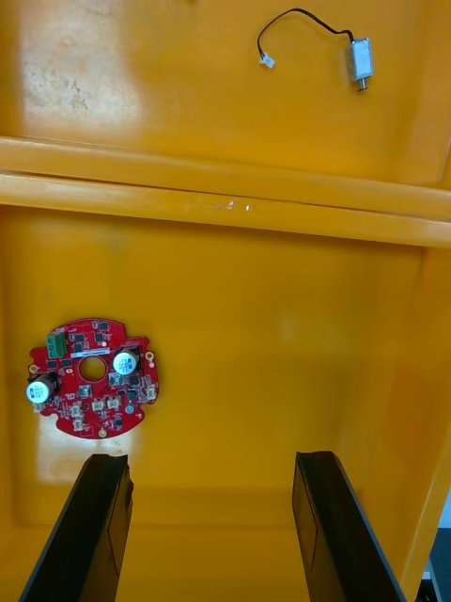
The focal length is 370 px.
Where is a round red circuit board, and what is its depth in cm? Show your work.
Position in the image: (91, 379)
Endpoints: (29, 378), (157, 378)
Size in pixels = 157 - 29 = 128 px
Real size ≈ 9.0 cm
Distance = focal length · real size / size in pixels = 370 · 9.0 / 128 = 26.0 cm
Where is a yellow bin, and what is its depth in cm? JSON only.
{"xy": [272, 320], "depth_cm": 27.6}
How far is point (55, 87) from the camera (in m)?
0.223
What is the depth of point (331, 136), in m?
0.244
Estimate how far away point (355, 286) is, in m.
0.274
